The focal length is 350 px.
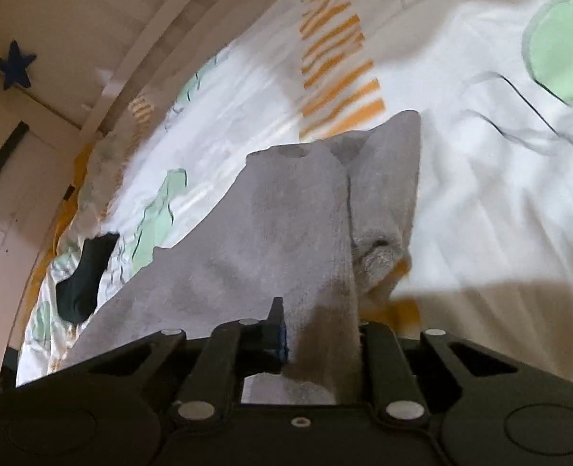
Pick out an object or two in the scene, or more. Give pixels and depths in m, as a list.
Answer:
- small dark sock (84,279): 0.713 m
- white bed rail (146,32): 1.020 m

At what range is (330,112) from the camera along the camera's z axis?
311mm

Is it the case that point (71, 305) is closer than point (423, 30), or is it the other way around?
point (423, 30)

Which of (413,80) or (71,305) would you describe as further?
(71,305)

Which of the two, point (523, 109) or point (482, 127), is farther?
point (482, 127)

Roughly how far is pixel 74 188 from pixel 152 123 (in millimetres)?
542

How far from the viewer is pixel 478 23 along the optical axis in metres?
0.200

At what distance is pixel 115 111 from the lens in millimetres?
1305

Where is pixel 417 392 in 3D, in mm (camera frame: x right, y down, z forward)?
(25, 31, 60)

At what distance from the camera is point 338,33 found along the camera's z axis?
0.370 meters

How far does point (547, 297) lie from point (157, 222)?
0.536 meters

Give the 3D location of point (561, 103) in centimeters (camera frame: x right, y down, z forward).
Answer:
(13.8, -6.5, 12.9)

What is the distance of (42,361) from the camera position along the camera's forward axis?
73.1cm

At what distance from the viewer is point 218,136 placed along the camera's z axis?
53.1cm

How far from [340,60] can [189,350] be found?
0.341 meters

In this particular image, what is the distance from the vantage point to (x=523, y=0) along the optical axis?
17.5 cm

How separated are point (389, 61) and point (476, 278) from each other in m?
0.212

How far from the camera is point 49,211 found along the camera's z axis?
120.1cm
